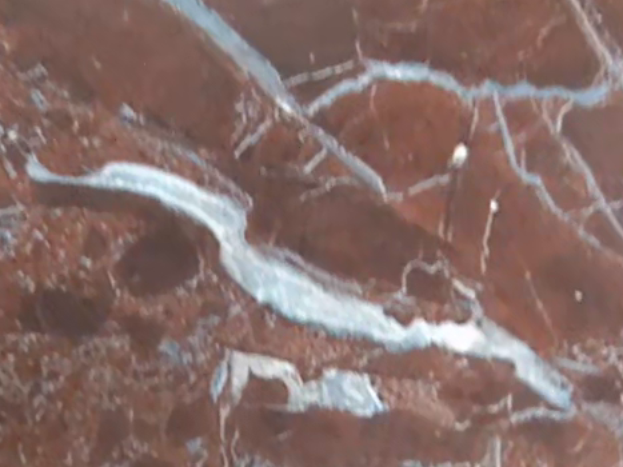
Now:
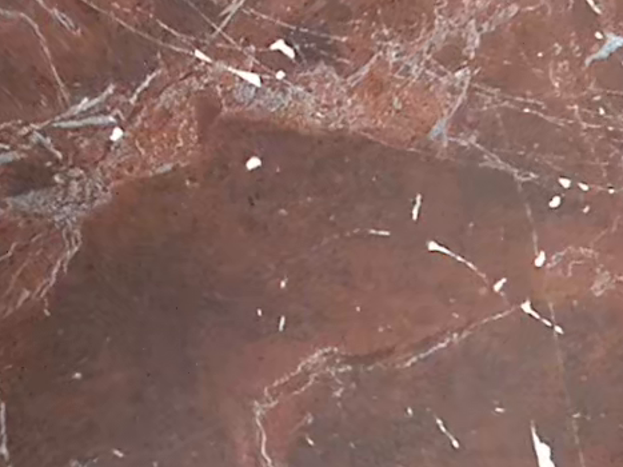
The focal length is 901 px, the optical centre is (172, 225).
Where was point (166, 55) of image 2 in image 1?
out of view
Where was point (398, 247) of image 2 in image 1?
out of view
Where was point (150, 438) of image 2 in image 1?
out of view
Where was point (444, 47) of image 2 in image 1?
out of view
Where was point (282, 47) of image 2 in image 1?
out of view
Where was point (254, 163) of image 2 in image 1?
out of view
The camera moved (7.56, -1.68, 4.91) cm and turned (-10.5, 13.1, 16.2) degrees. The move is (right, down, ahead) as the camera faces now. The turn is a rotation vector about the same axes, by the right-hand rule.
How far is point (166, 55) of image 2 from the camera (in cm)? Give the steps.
In image 1: out of view, so can't triangulate
Estimated depth ≈ 18.4 cm
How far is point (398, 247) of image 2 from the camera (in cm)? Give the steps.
In image 1: out of view, so can't triangulate
Estimated depth ≈ 20.2 cm
